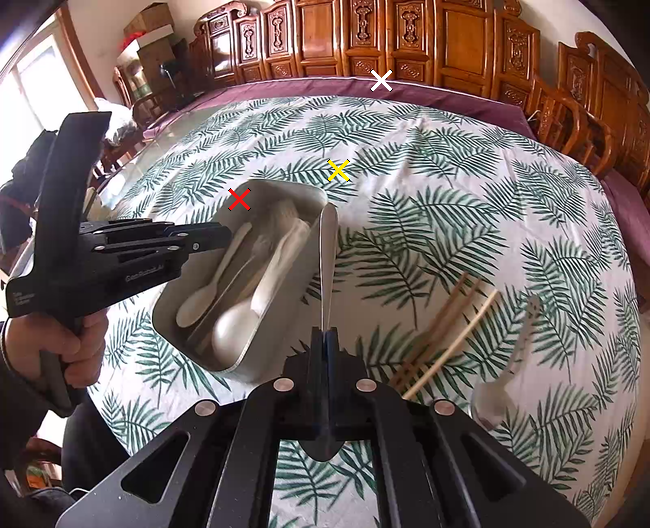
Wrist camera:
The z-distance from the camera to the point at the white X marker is 835 mm.
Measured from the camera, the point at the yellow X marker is 348 mm away.
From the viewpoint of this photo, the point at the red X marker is 284 mm away.
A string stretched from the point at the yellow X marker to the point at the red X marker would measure 153 mm.
